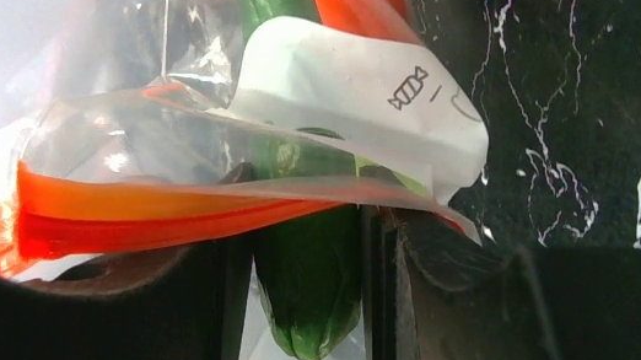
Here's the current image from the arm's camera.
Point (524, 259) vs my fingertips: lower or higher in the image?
Lower
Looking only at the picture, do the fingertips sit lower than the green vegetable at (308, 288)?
No
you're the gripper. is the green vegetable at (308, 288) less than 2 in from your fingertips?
Yes
